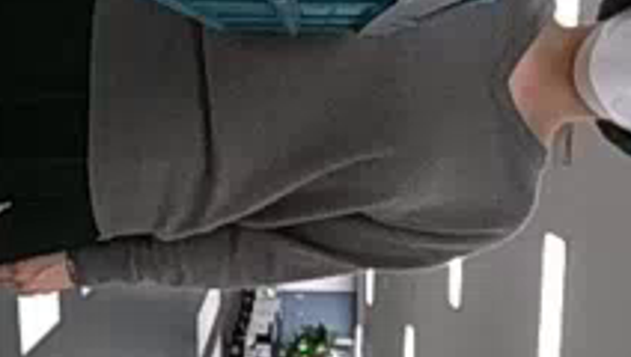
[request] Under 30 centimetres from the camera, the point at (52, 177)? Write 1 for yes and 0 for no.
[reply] 0
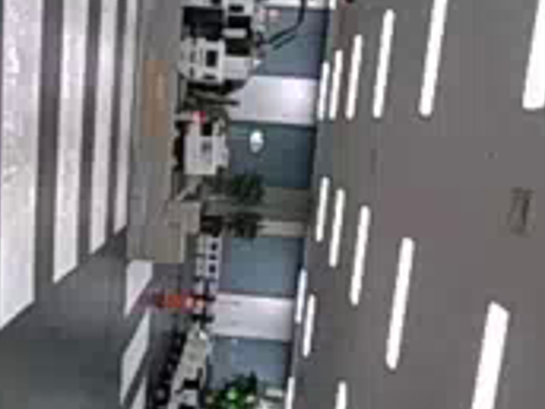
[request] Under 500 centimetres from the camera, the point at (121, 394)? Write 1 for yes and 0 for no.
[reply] 0
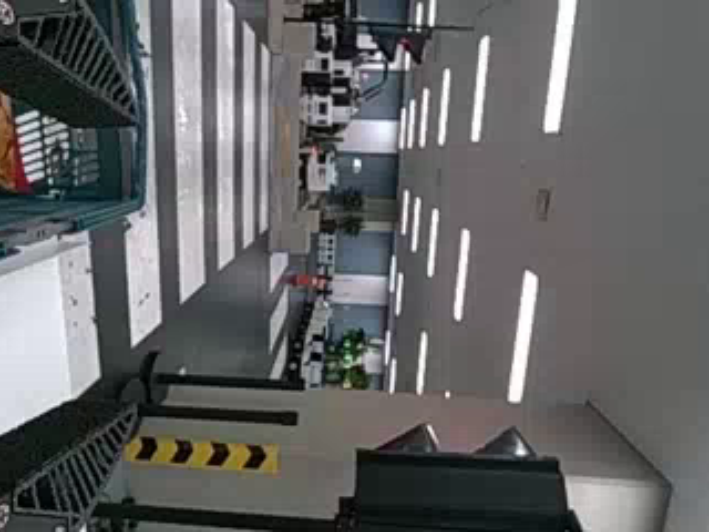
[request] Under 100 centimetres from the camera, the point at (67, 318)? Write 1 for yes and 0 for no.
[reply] 0
